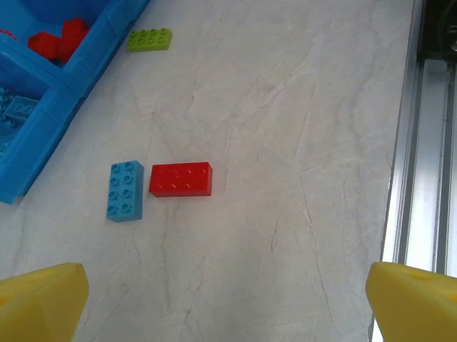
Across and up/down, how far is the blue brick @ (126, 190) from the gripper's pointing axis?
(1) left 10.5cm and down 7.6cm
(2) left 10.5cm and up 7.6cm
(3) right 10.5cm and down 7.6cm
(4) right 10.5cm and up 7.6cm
1
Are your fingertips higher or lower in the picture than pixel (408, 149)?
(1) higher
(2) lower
2
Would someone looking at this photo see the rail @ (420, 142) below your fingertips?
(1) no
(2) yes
1
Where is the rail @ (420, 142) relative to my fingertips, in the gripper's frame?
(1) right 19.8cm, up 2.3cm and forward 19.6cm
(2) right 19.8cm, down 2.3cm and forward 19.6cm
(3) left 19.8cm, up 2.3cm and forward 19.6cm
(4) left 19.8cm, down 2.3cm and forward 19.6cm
2
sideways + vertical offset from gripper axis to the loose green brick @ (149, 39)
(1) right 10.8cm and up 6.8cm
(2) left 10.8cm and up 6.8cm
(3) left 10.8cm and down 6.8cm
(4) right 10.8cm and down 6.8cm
2
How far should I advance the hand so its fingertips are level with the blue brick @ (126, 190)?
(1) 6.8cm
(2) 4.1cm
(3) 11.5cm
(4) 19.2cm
4
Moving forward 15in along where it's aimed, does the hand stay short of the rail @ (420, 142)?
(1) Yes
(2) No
2
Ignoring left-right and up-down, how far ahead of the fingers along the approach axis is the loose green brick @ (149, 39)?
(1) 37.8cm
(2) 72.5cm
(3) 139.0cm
1
